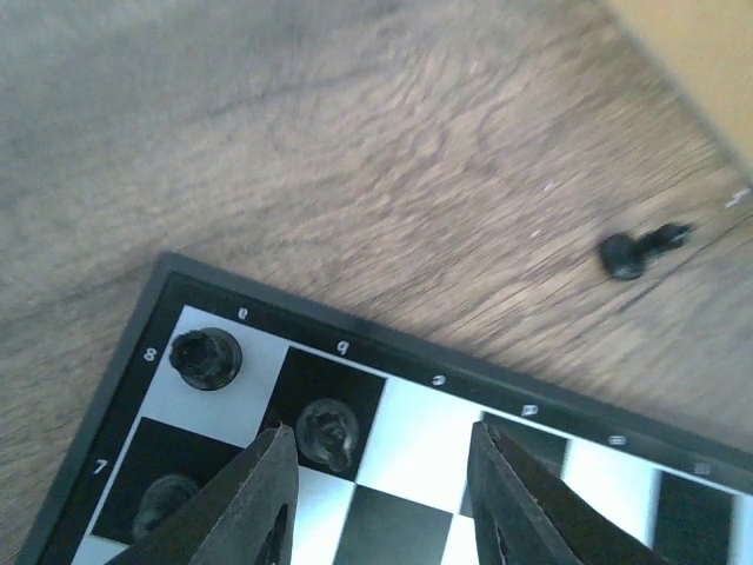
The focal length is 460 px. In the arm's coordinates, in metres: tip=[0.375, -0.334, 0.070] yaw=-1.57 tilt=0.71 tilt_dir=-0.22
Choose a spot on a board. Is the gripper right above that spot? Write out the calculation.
Board: at (673, 487)
Where the gripper would land: (357, 441)
Gap right in the image ~ 0.105 m
Gap up in the image ~ -0.018 m
Image right, in the arm's axes = (cos(yaw), sin(yaw)) = (cos(-1.57), sin(-1.57)) = (0.001, -1.000)
Image up, in the arm's axes = (-sin(yaw), cos(yaw)) = (1.000, 0.001)
Move = gap right * image right + gap up * image up = 0.105 * (0.001, -1.000) + (-0.018) * (1.000, 0.001) = (-0.018, -0.105) m
Goal = tip + move = (0.375, -0.334) + (-0.018, -0.105) = (0.357, -0.439) m
Distance to move = sqrt((-0.018)**2 + (-0.105)**2) = 0.107 m
Lined up (within 0.02 m)? 0.107 >= 0.02, so no
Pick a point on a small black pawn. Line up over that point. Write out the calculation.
Small black pawn: at (626, 256)
Where the gripper would land: (357, 441)
Gap right in the image ~ 0.106 m
Gap up in the image ~ 0.065 m
Image right, in the arm's axes = (cos(yaw), sin(yaw)) = (cos(-1.57), sin(-1.57)) = (0.001, -1.000)
Image up, in the arm's axes = (-sin(yaw), cos(yaw)) = (1.000, 0.001)
Move = gap right * image right + gap up * image up = 0.106 * (0.001, -1.000) + 0.065 * (1.000, 0.001) = (0.065, -0.106) m
Goal = tip + move = (0.375, -0.334) + (0.065, -0.106) = (0.440, -0.440) m
Distance to move = sqrt(0.065**2 + (-0.106)**2) = 0.124 m
Lined up to begin with (within 0.02 m)? 0.124 >= 0.02, so no
